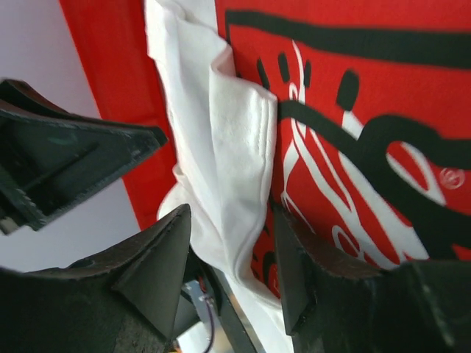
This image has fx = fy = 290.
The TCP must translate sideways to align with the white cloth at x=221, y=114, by 0.4 centimetres left.
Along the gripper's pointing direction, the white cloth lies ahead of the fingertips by 3.0 centimetres.
